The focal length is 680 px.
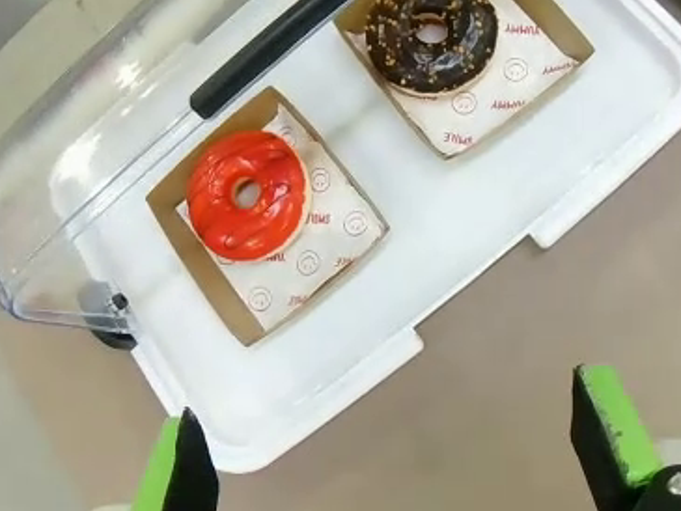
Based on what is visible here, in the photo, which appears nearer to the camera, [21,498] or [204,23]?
[204,23]

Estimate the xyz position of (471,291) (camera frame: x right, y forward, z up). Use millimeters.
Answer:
(88, 451, -25)

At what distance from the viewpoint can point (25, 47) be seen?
155.5 centimetres

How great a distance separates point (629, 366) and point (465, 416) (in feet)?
0.380

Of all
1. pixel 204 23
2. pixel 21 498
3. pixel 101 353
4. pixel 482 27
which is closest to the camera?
pixel 204 23

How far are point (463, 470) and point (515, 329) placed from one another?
103 mm

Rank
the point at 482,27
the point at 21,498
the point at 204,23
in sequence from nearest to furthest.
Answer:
the point at 204,23, the point at 482,27, the point at 21,498

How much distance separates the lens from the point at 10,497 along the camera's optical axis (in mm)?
1396

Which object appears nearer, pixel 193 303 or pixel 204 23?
pixel 204 23

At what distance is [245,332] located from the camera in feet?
1.500

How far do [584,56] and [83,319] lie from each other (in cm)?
38.3

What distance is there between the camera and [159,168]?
483 mm

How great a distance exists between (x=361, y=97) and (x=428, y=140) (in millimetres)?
61

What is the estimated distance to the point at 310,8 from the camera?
28.2cm

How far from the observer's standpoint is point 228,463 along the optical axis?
45.3 centimetres

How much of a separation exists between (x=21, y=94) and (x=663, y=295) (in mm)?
1564

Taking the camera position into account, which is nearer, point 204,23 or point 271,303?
point 204,23

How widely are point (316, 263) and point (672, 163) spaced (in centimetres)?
25.7

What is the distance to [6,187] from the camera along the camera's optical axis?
35.4 cm

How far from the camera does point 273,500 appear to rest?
0.469 m

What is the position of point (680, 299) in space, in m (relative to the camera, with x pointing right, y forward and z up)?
(0.229, 0.418, -0.033)

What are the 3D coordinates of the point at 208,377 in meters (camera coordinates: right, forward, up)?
(-0.094, 0.473, -0.088)

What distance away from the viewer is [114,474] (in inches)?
19.63
